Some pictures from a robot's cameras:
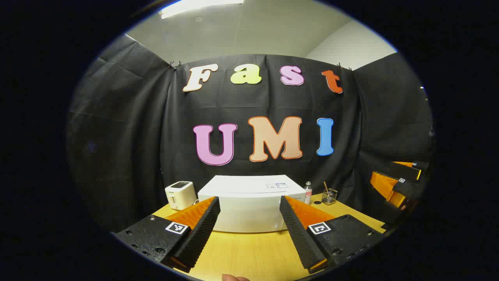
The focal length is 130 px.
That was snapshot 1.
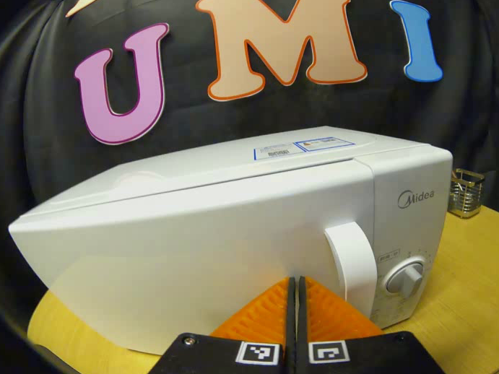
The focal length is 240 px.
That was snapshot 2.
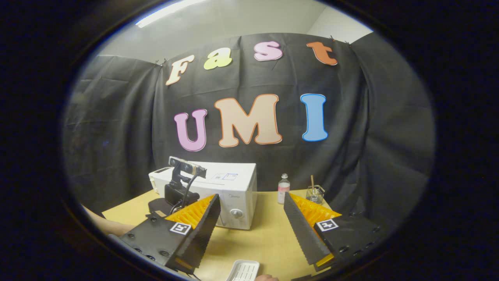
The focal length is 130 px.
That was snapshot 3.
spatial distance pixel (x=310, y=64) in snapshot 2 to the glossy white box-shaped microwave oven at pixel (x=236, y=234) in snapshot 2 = 17.4 inches
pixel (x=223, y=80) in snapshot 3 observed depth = 27.2 inches
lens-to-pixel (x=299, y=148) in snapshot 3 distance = 26.5 inches
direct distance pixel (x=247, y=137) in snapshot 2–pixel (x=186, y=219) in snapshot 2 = 14.6 inches
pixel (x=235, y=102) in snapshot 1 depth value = 30.2 inches
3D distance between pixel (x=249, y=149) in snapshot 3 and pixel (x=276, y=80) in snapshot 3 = 19.4 inches
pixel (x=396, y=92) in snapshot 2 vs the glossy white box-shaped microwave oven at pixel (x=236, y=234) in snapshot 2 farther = pixel (x=396, y=92) in snapshot 2
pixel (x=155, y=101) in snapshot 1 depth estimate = 26.4 inches
